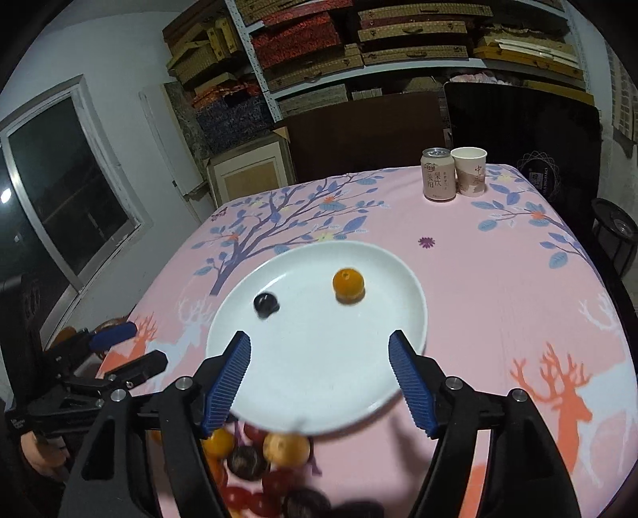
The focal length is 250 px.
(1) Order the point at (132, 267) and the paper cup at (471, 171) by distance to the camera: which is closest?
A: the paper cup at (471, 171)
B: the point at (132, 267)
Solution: A
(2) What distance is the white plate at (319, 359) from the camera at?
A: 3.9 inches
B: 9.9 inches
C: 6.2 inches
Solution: B
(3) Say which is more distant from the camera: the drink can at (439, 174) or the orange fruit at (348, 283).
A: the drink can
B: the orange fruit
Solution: A
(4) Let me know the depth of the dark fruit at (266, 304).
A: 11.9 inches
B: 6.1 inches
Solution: A
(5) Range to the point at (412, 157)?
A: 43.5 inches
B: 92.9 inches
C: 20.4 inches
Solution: A
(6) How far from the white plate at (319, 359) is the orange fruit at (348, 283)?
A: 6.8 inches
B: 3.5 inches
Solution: B
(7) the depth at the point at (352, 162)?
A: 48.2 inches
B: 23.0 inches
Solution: A
